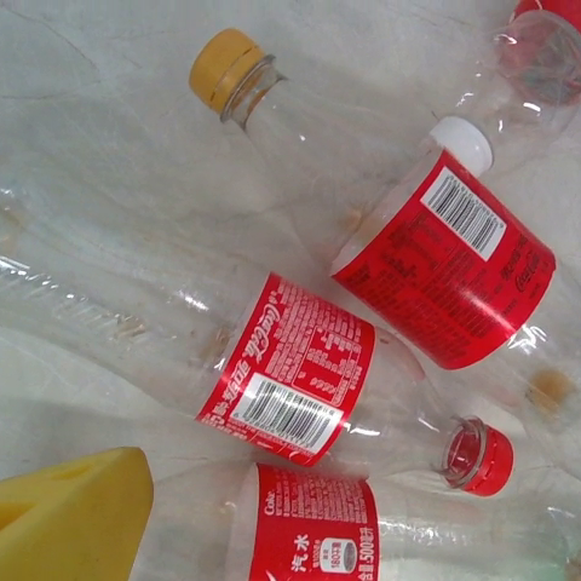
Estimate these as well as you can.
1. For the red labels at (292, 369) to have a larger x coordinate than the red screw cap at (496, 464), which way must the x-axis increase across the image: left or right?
left
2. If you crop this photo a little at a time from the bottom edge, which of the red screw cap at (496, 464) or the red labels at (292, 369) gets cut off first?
the red screw cap
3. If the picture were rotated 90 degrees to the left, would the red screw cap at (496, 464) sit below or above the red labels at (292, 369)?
above
